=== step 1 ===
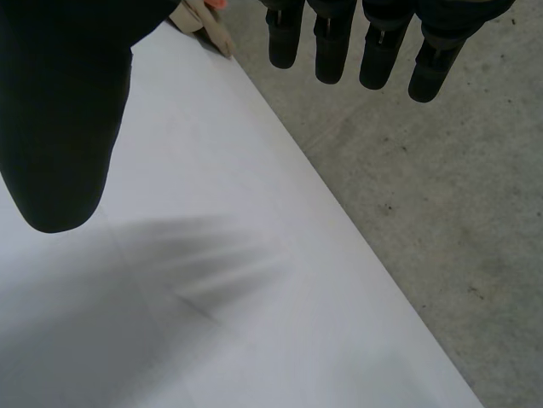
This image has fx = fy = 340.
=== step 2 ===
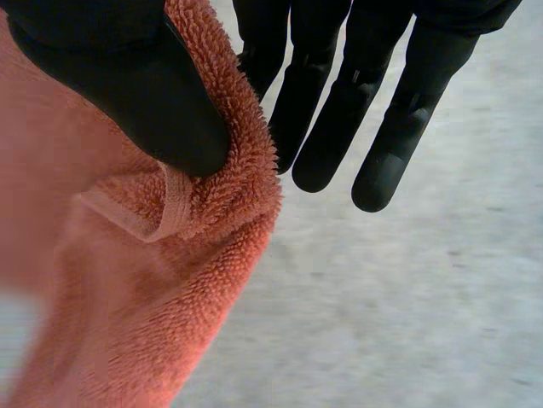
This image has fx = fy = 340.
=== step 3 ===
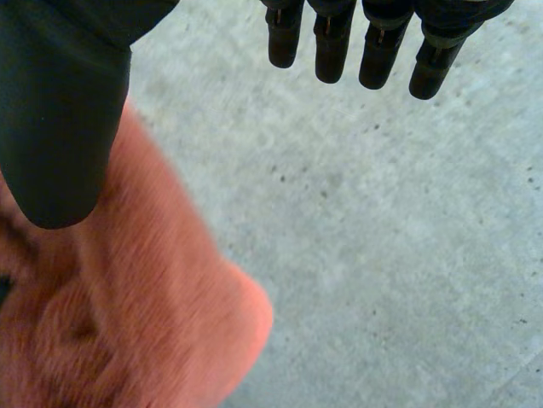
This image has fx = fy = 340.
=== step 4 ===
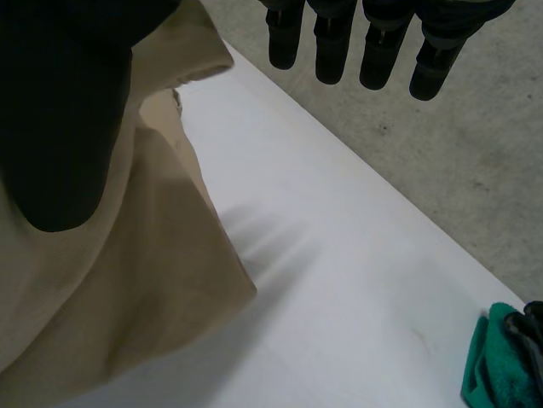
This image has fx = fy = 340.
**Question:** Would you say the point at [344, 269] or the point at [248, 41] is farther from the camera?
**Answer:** point at [248, 41]

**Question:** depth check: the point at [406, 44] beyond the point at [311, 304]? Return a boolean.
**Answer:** True

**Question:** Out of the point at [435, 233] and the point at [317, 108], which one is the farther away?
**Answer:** point at [317, 108]

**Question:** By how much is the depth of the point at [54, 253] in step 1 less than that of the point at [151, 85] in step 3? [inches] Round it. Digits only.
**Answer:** 14

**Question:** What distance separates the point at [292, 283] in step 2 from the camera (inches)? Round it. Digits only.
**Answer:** 23

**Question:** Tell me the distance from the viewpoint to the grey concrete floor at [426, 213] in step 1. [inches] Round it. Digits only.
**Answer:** 25

